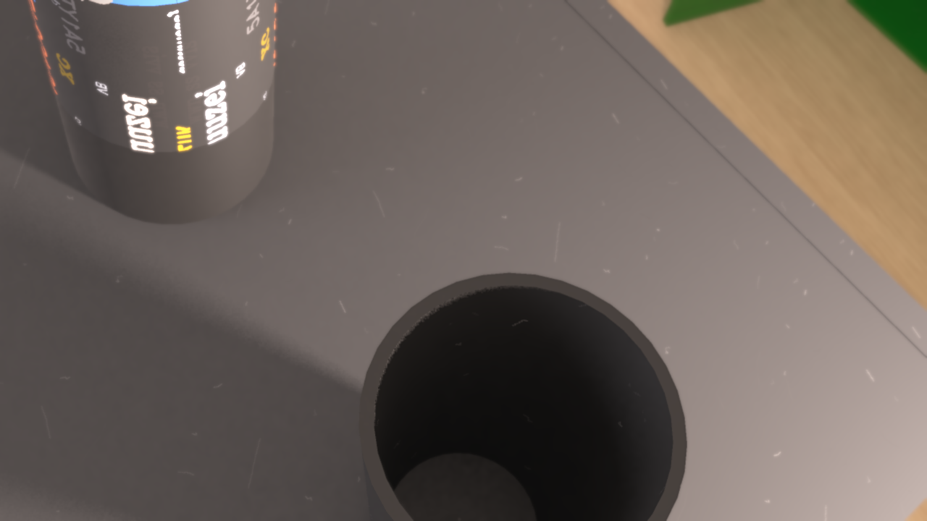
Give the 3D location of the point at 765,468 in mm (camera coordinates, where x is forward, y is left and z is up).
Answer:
(334, -87, -60)

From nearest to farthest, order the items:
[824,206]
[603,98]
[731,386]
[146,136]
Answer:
[146,136] < [731,386] < [603,98] < [824,206]

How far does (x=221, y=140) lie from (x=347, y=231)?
0.053m

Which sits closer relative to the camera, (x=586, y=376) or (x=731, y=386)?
(x=586, y=376)

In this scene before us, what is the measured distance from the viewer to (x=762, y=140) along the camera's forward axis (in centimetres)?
172.1

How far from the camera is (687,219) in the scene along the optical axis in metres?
0.369

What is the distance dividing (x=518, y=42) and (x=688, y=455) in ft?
0.489

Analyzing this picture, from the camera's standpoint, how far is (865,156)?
1.736 meters

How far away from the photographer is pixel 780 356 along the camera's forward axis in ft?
1.153

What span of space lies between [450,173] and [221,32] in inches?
4.27

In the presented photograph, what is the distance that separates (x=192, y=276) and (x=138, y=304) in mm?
17

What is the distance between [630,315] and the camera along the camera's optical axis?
0.350 m

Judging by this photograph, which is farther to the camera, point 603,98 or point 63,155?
point 603,98

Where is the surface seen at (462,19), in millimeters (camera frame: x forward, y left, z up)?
(391, 0, 81)

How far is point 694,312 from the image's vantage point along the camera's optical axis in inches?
13.93

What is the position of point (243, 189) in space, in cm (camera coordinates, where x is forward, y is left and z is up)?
(34.3, 6.5, 2.1)

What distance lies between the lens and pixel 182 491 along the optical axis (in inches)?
12.03

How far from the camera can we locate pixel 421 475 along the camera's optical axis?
313mm

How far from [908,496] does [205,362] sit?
0.205m

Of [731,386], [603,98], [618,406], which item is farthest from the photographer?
[603,98]

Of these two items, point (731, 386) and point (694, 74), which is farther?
point (694, 74)

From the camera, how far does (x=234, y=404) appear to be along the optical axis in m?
0.319

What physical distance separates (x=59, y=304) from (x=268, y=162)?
0.074 metres
